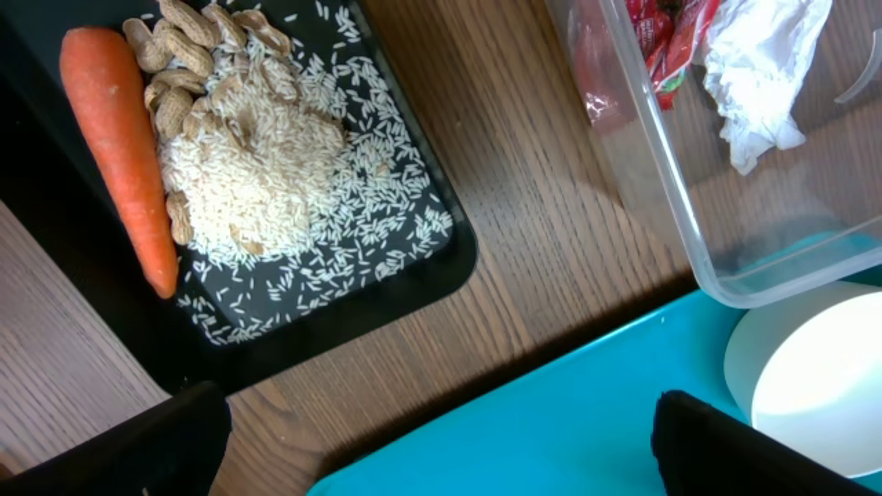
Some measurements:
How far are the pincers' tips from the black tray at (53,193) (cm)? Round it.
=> 24 cm.
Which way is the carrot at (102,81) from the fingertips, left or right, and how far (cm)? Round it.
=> 15 cm to the left.
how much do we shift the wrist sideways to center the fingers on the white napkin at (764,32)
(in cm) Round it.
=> 15 cm to the right.
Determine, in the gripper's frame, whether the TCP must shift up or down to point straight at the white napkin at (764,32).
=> Up.
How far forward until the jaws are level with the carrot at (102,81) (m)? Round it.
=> 0.14 m.
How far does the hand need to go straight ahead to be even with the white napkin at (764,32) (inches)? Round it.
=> 6 in.
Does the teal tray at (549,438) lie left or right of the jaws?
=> Right.
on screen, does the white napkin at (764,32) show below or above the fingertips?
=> Above.
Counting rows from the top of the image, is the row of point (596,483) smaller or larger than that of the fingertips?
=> Larger.
